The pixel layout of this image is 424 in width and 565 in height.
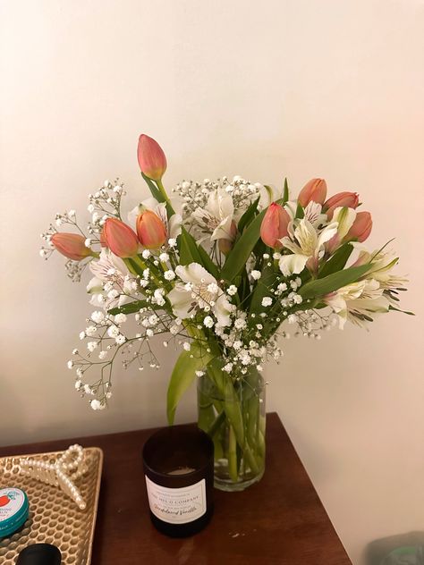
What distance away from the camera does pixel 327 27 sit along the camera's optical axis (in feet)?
2.53

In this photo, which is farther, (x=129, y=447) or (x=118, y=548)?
(x=129, y=447)

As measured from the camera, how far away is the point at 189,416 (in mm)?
948

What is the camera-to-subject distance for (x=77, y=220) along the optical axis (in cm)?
79

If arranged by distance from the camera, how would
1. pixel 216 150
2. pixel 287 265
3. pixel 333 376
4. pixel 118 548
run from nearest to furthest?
pixel 287 265 → pixel 118 548 → pixel 216 150 → pixel 333 376

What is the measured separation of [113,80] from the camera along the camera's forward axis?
75 cm

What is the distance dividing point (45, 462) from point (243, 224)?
20.1 inches

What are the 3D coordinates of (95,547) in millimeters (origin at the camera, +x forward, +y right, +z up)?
(676, -164, -372)

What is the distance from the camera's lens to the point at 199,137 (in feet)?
2.60

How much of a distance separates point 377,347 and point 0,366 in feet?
2.37

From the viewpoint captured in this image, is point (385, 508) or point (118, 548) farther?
point (385, 508)

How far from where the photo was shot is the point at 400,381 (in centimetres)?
101

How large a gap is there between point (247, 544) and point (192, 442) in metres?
0.16

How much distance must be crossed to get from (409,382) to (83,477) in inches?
26.6

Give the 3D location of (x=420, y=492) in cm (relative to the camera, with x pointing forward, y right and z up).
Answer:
(114, 50, -50)

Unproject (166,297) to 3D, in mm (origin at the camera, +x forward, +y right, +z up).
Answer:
(589, -55, -18)

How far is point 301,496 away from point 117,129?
0.64 metres

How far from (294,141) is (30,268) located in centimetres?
50

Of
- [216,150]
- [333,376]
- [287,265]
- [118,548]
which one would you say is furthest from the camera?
[333,376]

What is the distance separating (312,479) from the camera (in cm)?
108

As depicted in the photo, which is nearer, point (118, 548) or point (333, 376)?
point (118, 548)

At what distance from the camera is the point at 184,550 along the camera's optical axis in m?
0.66

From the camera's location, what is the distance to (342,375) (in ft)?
3.23
